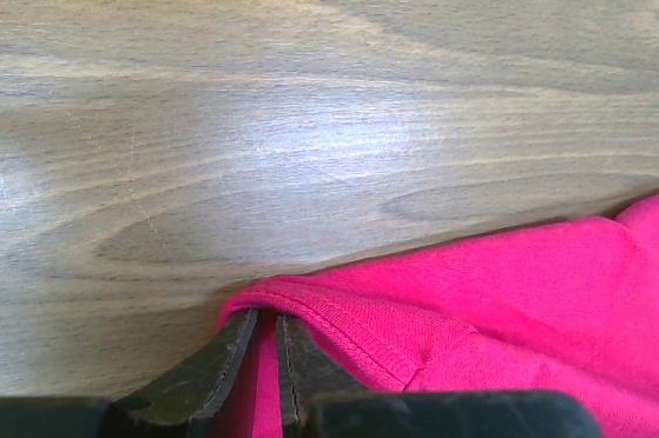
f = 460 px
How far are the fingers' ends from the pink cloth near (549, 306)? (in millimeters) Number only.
120
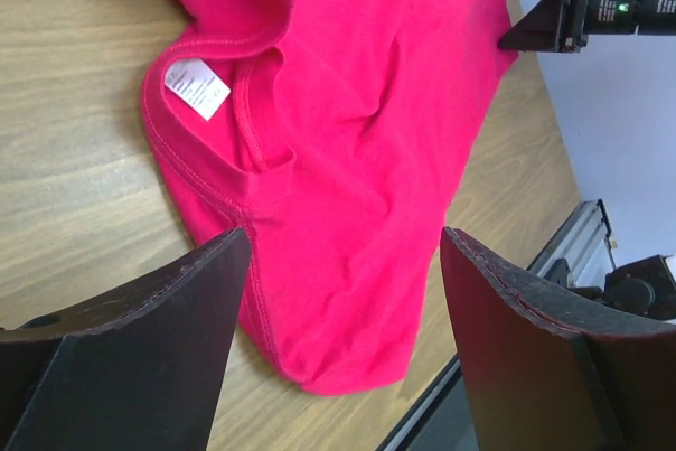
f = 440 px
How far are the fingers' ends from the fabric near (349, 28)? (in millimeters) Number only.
253
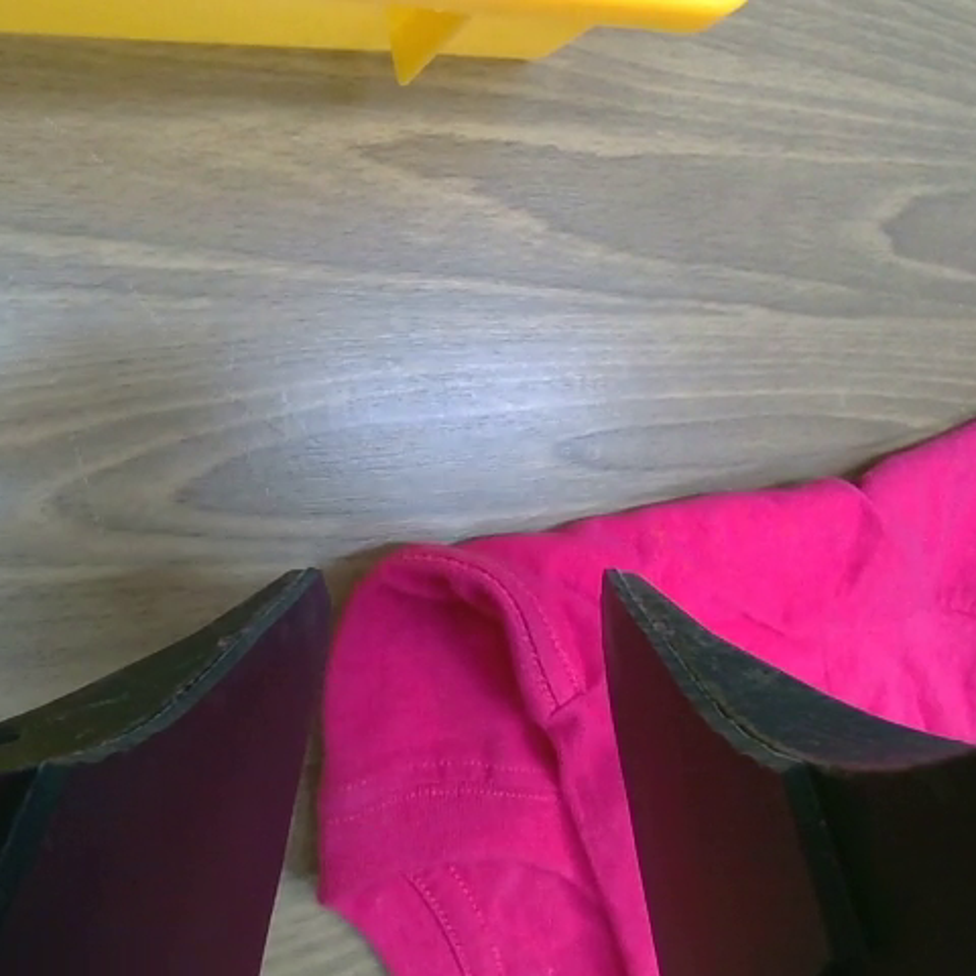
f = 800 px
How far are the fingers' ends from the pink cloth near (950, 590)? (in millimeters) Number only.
234
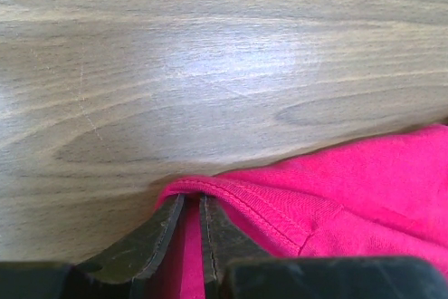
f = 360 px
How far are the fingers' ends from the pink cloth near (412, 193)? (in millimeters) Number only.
122
